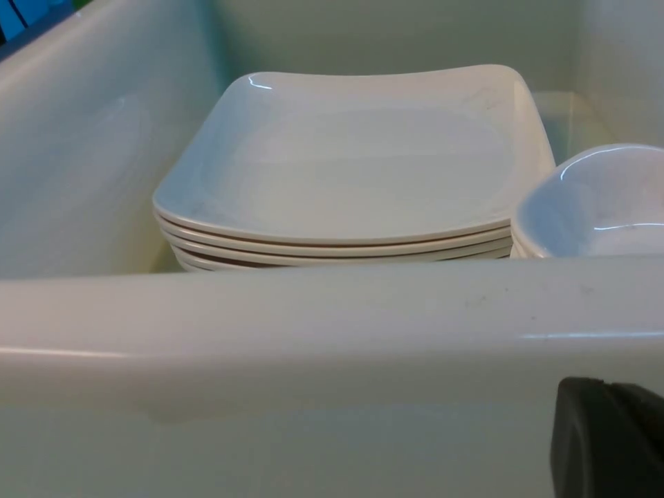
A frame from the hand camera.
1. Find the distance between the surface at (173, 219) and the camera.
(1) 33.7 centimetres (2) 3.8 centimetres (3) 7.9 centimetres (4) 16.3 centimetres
1
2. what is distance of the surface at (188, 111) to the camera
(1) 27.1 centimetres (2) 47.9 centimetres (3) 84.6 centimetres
2
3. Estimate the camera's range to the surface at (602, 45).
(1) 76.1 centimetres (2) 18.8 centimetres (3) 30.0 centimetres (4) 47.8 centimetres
4
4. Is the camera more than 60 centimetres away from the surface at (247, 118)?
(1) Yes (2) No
2
